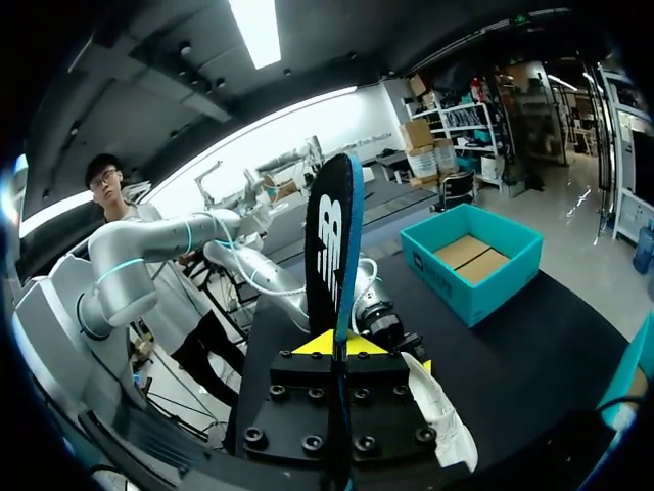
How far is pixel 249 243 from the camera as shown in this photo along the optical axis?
248.6 cm

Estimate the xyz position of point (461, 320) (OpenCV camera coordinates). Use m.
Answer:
(0.307, 0.176, 0.468)

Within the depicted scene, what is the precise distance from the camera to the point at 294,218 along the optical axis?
2.043 meters

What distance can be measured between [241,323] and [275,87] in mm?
4631

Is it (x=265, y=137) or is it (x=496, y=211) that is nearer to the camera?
(x=496, y=211)

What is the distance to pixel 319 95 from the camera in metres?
3.737

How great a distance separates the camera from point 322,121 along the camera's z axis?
4053 millimetres

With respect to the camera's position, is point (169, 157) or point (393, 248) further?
point (169, 157)

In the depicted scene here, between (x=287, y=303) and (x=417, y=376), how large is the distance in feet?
1.197

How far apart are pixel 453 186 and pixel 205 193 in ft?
6.832

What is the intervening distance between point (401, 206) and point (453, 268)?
2.539 feet

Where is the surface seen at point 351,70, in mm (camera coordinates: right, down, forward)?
(222, -4120, 3573)

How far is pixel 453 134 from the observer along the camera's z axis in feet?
10.309

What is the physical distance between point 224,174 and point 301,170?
1.817 meters

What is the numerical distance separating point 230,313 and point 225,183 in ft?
11.609

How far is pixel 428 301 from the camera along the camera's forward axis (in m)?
0.577

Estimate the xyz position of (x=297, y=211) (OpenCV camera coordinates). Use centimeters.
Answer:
(-47.1, -44.3, 227.5)

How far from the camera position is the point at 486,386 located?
297 millimetres

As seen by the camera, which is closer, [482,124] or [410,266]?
[410,266]

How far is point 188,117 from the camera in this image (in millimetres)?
3038

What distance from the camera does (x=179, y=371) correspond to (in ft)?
5.689

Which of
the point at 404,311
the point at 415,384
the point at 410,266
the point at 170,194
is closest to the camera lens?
the point at 415,384

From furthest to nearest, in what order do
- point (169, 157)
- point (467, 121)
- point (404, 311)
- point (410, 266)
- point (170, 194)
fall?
point (170, 194), point (169, 157), point (467, 121), point (410, 266), point (404, 311)
